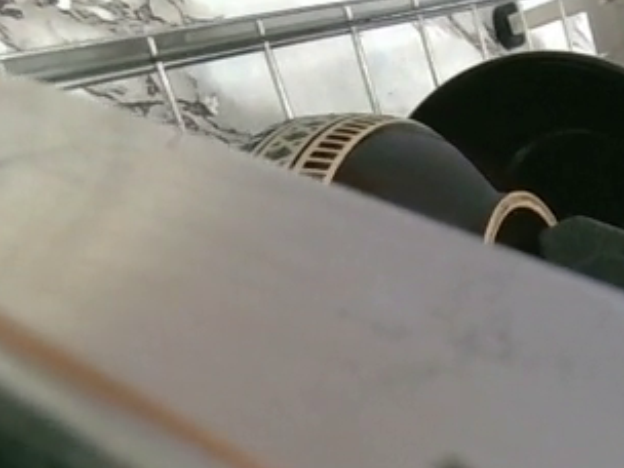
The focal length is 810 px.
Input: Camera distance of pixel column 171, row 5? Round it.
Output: 27 cm.
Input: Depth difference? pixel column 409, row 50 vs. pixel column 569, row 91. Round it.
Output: 9 cm.
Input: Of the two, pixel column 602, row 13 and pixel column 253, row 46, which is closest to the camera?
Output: Pixel column 253, row 46.
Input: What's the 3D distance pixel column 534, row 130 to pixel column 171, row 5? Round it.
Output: 13 cm.
